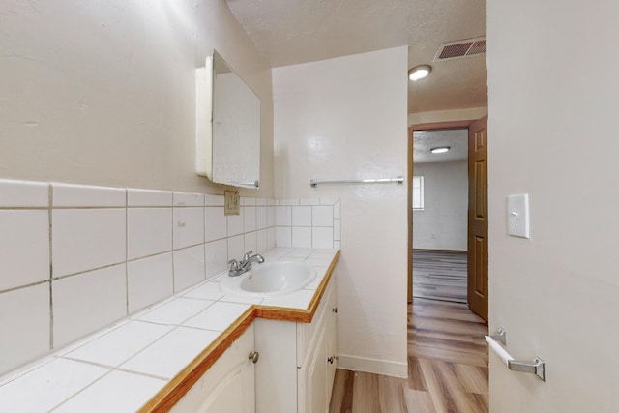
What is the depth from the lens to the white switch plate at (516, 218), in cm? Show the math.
Edge pixels: (518, 194), (518, 237)
Actual size across the line of sight ≈ 10.8 cm
Apparent size = 237 − 194 = 43 px
Focal length ≈ 220 px
Depth = focal length × actual size / apparent size = 220 × 10.8 / 43 = 55.3 cm
